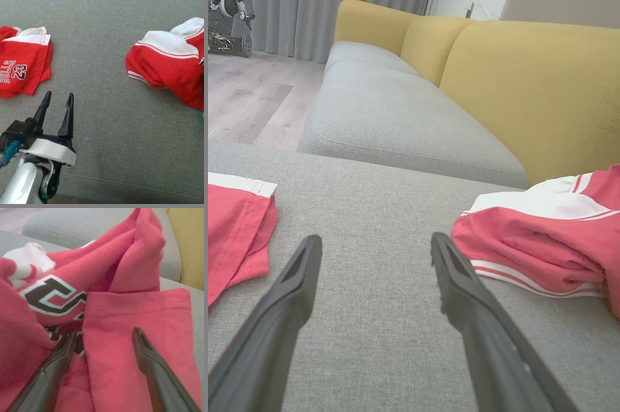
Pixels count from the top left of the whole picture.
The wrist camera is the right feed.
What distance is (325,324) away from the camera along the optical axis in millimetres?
184

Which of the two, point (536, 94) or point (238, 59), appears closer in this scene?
point (536, 94)

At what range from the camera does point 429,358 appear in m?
0.189

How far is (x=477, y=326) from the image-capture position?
0.071m

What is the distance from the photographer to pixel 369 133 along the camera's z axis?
2.016ft

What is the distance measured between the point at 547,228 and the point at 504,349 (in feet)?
0.695

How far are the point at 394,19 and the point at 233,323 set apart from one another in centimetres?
284.7

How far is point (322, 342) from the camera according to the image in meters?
0.174

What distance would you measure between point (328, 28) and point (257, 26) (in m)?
0.778

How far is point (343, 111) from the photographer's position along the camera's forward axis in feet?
2.207

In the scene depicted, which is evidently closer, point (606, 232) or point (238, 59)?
point (606, 232)

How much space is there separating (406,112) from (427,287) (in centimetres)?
61.0

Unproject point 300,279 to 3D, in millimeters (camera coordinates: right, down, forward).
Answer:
(-34, 22, 78)

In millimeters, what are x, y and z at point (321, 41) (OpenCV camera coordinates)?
(-1062, -1907, 3163)

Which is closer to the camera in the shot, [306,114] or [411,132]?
[411,132]

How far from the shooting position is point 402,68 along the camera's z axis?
5.524 feet

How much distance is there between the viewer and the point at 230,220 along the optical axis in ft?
0.654
